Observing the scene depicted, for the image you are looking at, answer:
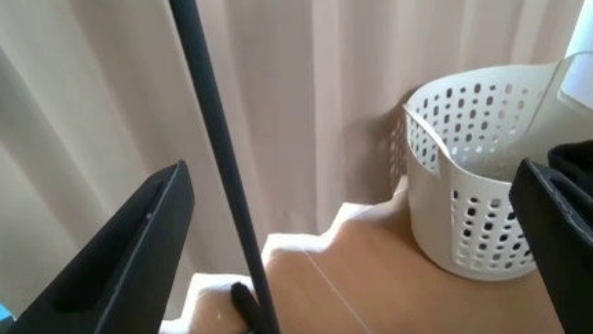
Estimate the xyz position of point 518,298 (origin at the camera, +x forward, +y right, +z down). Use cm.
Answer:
(90.6, 46.5, 27.7)

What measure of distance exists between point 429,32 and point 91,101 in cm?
63.0

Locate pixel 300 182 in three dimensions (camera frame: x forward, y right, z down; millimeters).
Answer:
(952, 9, 32)

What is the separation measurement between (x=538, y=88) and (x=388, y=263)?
510 millimetres

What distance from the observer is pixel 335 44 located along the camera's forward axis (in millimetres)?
811

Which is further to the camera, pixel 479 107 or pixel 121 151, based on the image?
pixel 479 107

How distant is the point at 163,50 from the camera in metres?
0.636

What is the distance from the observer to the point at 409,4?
2.689ft

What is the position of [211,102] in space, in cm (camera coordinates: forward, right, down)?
(46.6, -8.6, -6.5)

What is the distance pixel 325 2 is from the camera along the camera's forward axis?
739mm

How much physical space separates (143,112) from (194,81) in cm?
30.2

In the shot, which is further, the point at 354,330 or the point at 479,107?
the point at 479,107

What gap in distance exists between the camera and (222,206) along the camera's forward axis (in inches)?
33.21

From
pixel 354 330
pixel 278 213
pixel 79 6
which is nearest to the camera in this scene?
pixel 79 6

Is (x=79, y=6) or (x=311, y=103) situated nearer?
(x=79, y=6)

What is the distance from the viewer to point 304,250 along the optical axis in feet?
3.529

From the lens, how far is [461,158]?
43.88 inches

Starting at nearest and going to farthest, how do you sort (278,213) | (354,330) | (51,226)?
(51,226) < (354,330) < (278,213)

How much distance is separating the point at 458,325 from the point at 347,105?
50.1cm

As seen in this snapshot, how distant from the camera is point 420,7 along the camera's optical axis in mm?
848

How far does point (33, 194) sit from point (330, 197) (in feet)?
1.899

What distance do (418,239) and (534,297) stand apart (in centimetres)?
26.7

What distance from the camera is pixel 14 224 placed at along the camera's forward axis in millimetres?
675
